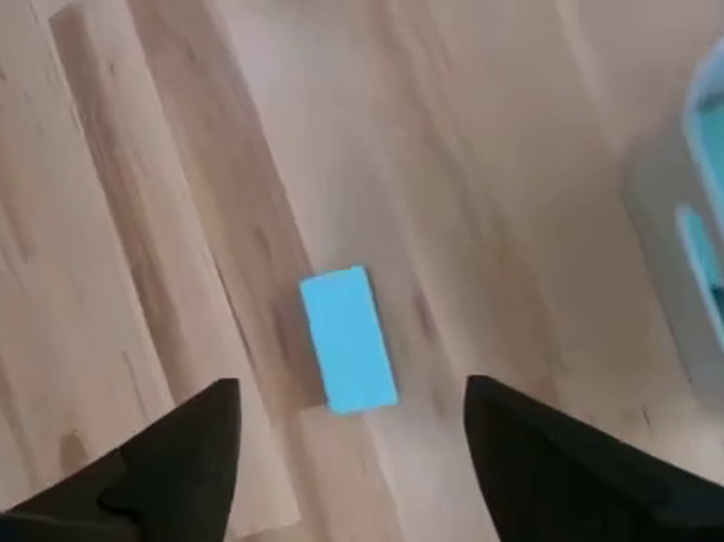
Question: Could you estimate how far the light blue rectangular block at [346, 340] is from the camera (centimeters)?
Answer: About 23.7 centimeters

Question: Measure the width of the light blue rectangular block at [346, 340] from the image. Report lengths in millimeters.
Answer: About 31 millimeters

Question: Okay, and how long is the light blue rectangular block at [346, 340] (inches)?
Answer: About 2.4 inches

